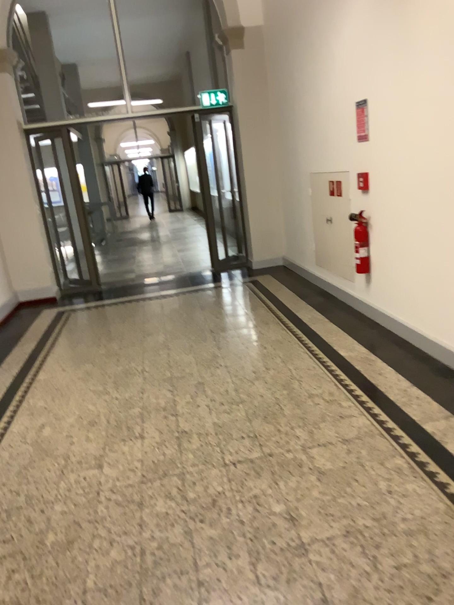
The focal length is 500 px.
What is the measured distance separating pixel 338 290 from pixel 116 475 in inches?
124

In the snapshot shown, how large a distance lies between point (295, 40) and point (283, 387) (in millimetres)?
3649

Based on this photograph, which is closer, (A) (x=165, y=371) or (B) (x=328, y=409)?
(B) (x=328, y=409)

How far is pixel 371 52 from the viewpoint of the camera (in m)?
3.53

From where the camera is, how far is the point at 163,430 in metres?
2.82

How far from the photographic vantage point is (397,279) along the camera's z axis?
3.74m

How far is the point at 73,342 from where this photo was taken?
4629 millimetres

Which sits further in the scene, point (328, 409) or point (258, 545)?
point (328, 409)

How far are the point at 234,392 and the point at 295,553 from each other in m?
1.41

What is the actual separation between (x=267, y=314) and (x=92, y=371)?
174 centimetres

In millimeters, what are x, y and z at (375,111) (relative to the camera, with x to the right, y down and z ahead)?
(1062, -1361, 3596)

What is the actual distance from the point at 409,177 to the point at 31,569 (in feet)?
9.94

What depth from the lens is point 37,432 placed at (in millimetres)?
3002

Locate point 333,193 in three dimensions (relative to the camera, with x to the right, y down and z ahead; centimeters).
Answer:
(98, -100, 467)

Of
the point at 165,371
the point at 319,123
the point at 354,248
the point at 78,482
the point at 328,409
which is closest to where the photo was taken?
the point at 78,482

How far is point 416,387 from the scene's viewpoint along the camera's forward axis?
9.66 feet

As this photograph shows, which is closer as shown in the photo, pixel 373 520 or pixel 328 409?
pixel 373 520

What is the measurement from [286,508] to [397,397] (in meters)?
1.11

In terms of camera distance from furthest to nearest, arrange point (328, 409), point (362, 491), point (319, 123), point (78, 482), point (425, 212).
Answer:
point (319, 123)
point (425, 212)
point (328, 409)
point (78, 482)
point (362, 491)

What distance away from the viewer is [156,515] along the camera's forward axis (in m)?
2.13

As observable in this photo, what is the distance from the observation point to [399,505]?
200 centimetres

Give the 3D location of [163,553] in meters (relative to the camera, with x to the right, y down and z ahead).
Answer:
(-0.25, 0.96, 1.91)

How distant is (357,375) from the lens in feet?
10.5
